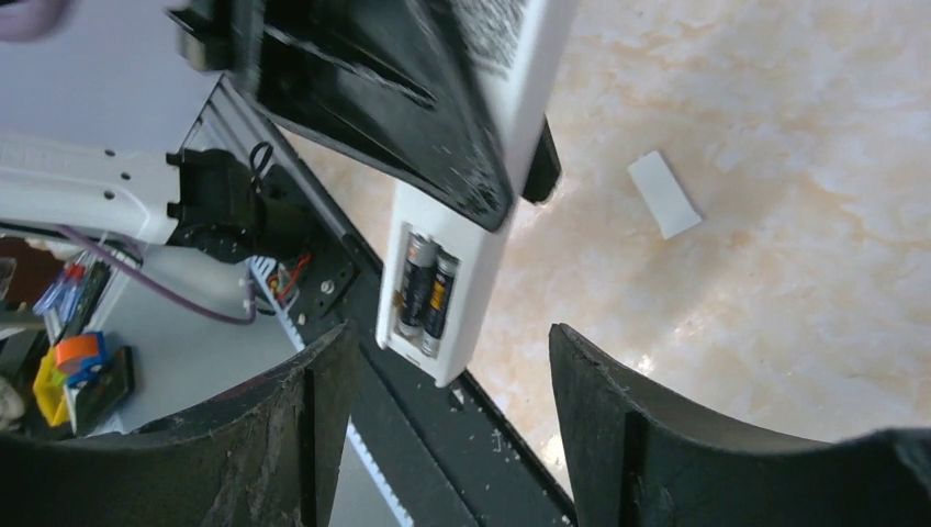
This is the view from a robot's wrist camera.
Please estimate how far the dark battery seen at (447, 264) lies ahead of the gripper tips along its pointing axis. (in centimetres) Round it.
2
